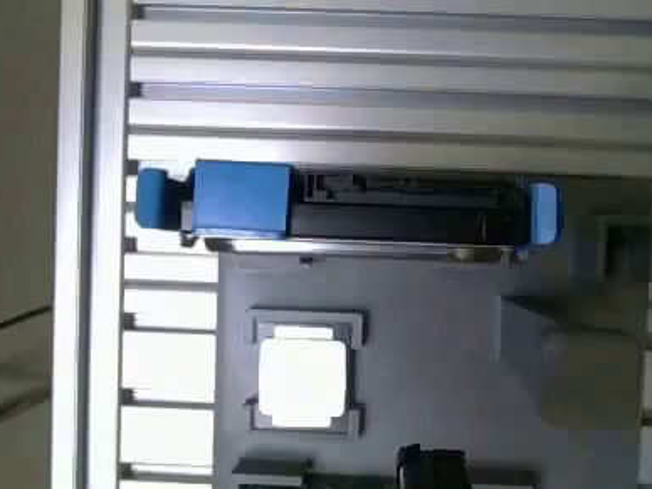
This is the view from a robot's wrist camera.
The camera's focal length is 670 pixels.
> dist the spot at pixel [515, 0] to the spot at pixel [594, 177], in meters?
About 0.098 m, straight-line.
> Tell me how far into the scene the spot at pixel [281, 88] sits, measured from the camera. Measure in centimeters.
Roughly 34.9 cm.
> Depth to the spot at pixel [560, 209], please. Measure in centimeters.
Roughly 17.2 cm from the viewpoint.
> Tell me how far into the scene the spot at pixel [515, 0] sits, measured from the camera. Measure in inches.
The depth is 13.2 in.
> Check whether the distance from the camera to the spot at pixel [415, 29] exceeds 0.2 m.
yes
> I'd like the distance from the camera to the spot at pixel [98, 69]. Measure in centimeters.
Around 35.9 cm.
